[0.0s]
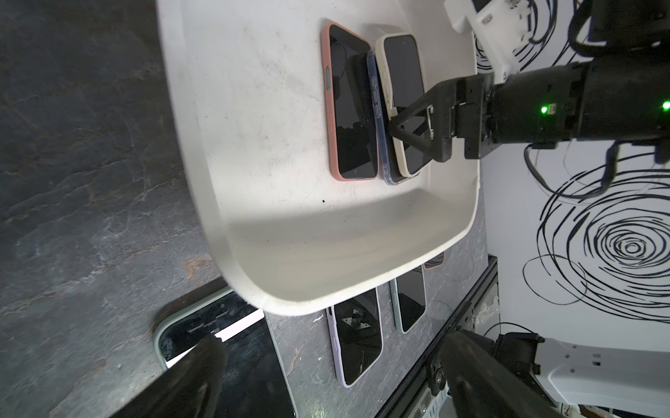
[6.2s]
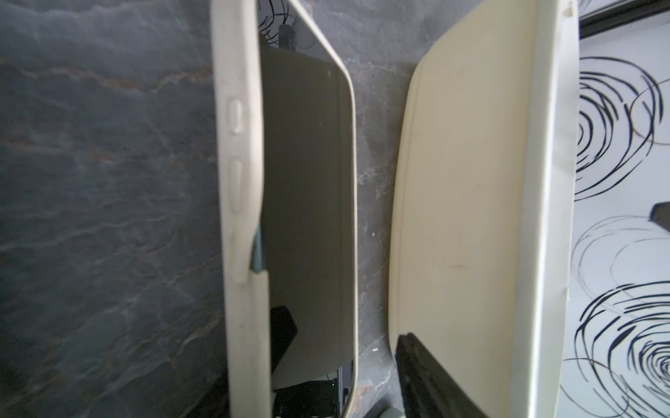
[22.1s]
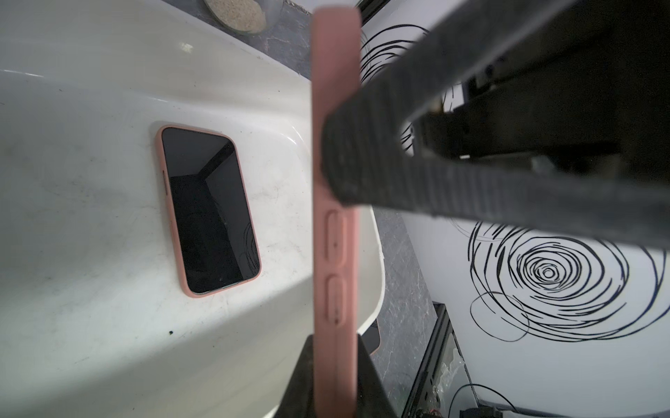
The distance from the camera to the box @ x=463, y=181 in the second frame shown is 10.7cm.
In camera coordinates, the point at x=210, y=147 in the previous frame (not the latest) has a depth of 8.0cm.
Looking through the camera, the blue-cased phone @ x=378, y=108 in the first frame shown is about 27.6cm away.
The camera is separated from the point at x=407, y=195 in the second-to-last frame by 13.8cm.
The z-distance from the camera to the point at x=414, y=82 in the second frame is 15.1cm.
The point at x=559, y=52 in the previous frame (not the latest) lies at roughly 8.5cm from the camera.
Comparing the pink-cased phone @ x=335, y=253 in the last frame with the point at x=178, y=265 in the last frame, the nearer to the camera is the pink-cased phone @ x=335, y=253 in the last frame.
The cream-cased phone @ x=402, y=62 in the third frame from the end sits 28.2cm from the camera.
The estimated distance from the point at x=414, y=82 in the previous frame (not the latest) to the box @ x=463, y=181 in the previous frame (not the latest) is 7.9cm.
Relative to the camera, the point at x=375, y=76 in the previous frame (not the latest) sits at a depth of 13.9cm.
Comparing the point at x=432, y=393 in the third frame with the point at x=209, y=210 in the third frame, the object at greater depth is the point at x=432, y=393 in the third frame.
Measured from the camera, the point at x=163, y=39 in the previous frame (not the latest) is 7.0cm away.
